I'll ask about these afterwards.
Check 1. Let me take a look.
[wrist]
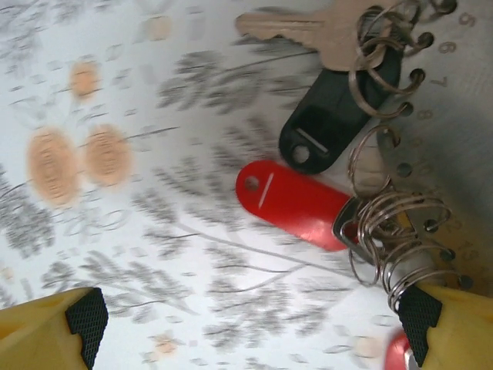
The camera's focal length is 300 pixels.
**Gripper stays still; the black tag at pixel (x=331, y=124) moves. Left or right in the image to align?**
left

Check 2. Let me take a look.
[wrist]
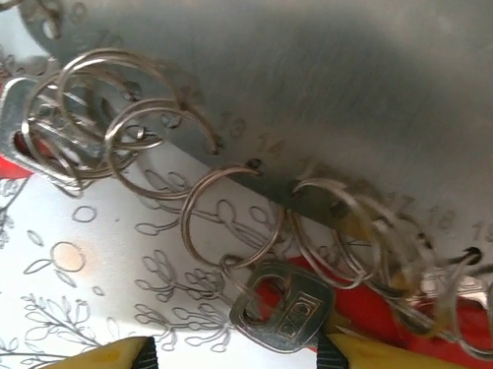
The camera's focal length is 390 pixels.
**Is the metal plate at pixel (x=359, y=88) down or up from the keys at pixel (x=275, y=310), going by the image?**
up

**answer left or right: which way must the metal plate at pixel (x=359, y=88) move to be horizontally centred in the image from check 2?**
left

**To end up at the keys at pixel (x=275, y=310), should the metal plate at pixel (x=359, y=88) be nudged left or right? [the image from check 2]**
left

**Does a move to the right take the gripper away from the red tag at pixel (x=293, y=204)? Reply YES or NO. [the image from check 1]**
NO

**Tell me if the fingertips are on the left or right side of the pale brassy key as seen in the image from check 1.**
left

